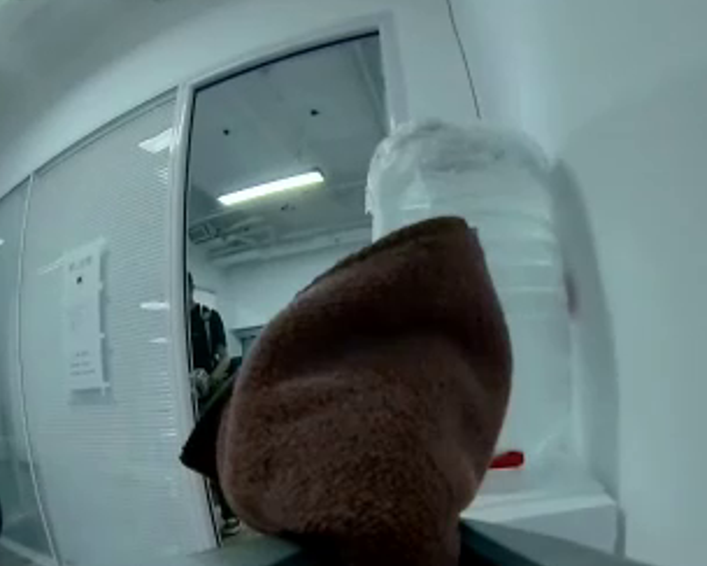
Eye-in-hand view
Q1. Along the viewing direction, how far away is point (110,427) (meters)? Roughly is fine. Leave out the unit.
A1. 1.4

Q2. Estimate depth: point (470,352). I need it in meters. Roughly is fine. Leave out the unit.
A2. 0.1

Q3. What distance is point (343,196) from the camera at (meters)? Roughly is fine. Leave out the unit.
A3. 4.0

Q4. From point (617,85), how far is point (224,250) (meters)? Roughly is fine. Leave out the unit.
A4. 4.5

Q5. What's the range from the camera to point (224,250) (meters)? Roughly is fine. Leave out the unit.
A5. 4.3

Q6. From the camera, how far is point (305,252) (meters)? Roughly is fine. Leave out the unit.
A6. 4.1

